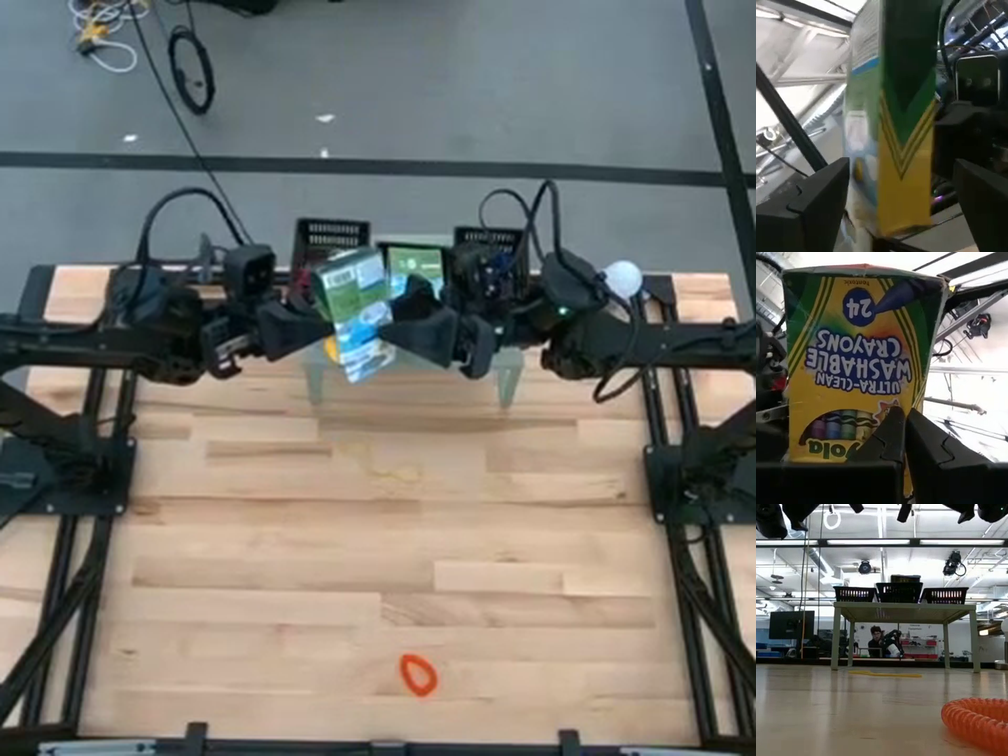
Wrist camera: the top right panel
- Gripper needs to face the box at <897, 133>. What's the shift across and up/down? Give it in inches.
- Left by 0.2 inches / up by 0.8 inches
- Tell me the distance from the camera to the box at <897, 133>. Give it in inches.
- Around 3.7 inches
